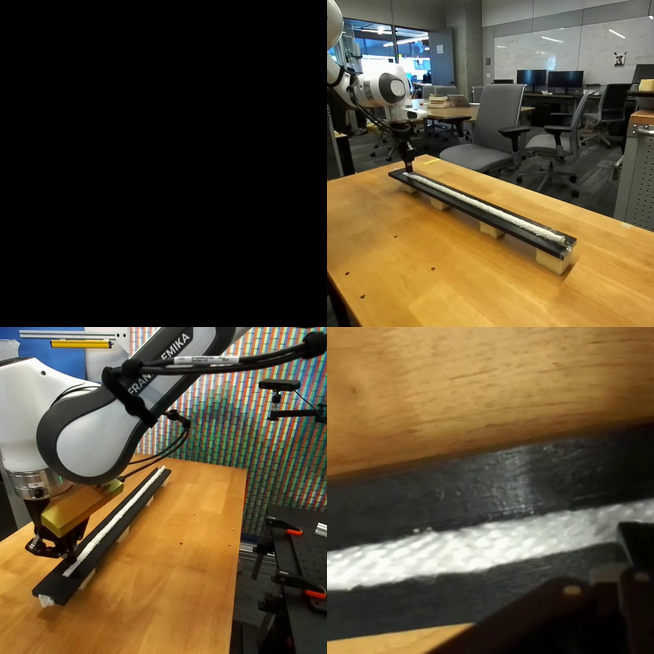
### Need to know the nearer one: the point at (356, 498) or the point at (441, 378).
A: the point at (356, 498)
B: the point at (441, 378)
A

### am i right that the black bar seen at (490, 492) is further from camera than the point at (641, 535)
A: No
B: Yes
B

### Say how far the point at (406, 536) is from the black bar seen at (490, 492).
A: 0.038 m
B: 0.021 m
A

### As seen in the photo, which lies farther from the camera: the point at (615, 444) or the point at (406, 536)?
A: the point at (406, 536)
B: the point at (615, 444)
A

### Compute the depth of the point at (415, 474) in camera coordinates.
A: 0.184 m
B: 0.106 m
A

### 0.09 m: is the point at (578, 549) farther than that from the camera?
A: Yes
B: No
A

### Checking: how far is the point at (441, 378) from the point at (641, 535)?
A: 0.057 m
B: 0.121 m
B

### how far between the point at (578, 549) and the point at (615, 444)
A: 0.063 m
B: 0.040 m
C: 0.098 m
B

